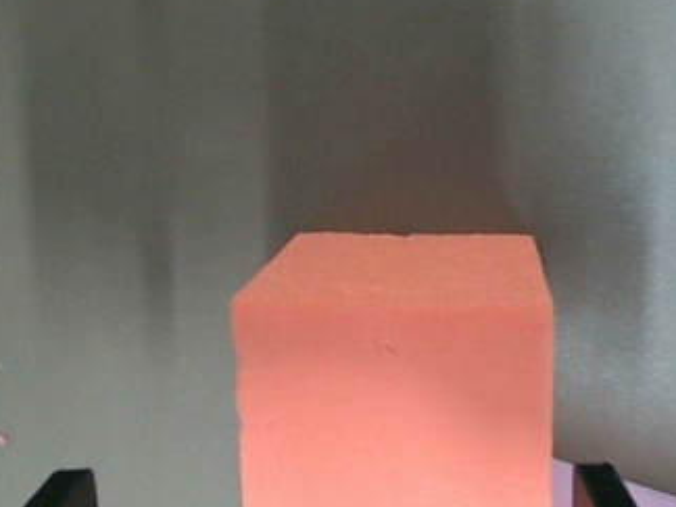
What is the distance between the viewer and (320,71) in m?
0.20

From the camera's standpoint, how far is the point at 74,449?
22.8 cm

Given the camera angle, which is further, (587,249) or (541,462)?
(587,249)

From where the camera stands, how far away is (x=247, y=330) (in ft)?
0.48

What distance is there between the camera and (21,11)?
20.5cm

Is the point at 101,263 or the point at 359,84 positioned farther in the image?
the point at 101,263

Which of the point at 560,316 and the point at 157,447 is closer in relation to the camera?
the point at 560,316

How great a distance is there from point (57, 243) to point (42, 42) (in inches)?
2.04

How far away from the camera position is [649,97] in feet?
0.60

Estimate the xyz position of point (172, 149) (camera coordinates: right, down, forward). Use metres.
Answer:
(-0.042, -0.027, 0.206)

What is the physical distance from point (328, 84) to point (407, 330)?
0.254ft

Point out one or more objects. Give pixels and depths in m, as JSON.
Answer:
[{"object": "orange block", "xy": [391, 418], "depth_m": 0.146}]

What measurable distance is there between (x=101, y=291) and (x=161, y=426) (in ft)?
0.13

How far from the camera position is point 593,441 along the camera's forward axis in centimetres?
20.2

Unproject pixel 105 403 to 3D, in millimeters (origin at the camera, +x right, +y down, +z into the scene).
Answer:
(-62, 40, 224)

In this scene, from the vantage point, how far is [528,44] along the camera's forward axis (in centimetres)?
18.5

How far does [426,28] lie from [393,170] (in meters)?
0.04

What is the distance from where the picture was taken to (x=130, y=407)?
222 mm
